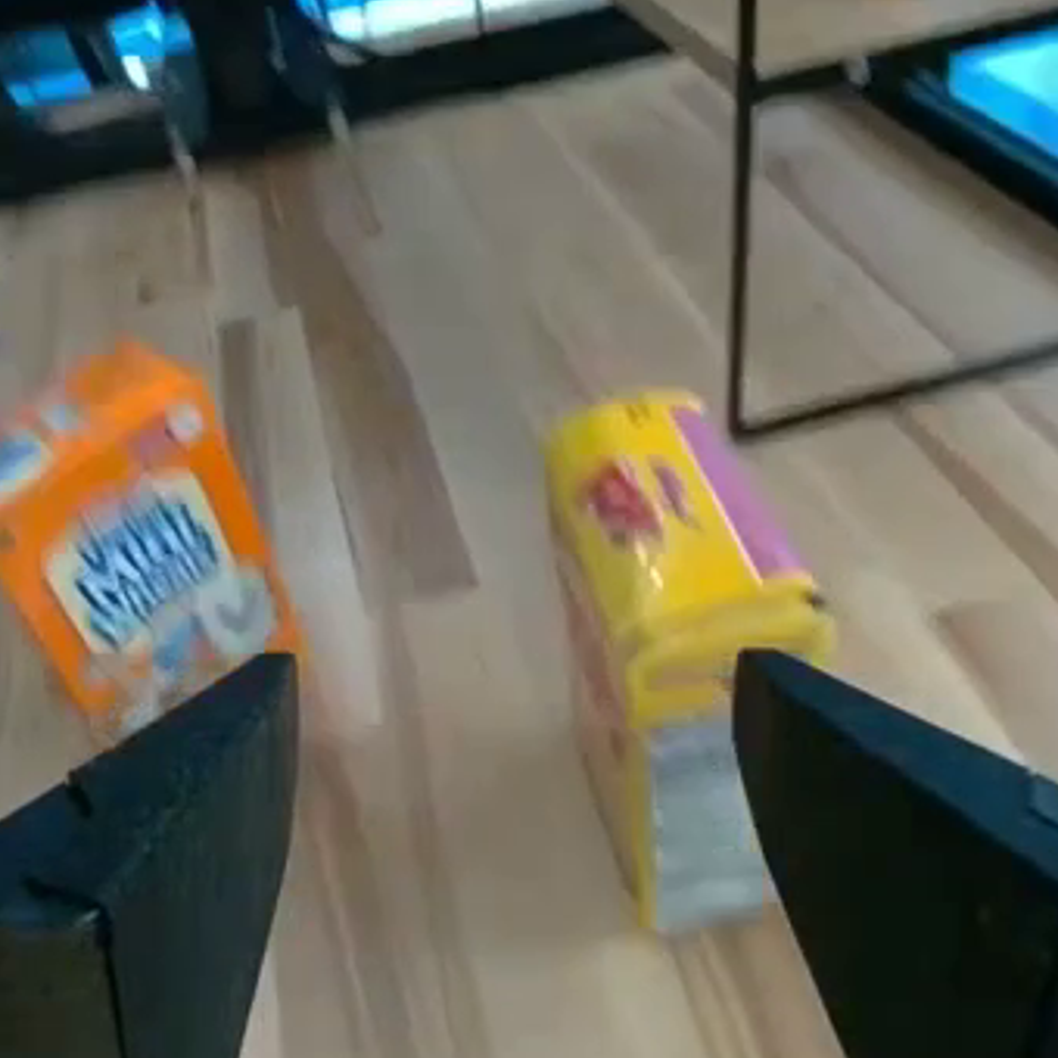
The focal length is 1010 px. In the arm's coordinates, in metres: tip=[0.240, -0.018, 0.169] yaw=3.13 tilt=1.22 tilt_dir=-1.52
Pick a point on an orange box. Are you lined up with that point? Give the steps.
Orange box: pixel (122, 561)
Spot straight below the gripper: below the picture
Gap right in the picture ≈ -0.115 m
Gap up in the picture ≈ 0.136 m
Picture right, in the arm's axes = (cos(yaw), sin(yaw)) = (cos(3.13), sin(3.13)) = (-1.000, 0.012)
Picture up, in the arm's axes = (-sin(yaw), cos(yaw)) = (-0.012, -1.000)
Move = gap right × picture right + gap up × picture up = -0.115 × (-1.000, 0.012) + 0.136 × (-0.012, -1.000) = (0.113, -0.137) m
Target = tip + move = (0.240, -0.018) + (0.113, -0.137) = (0.353, -0.155) m
Length of the move = √(0.113² + (-0.137)²) = 0.178 m
Lined up (within 0.02 m)? 0.178 ≥ 0.02, so no
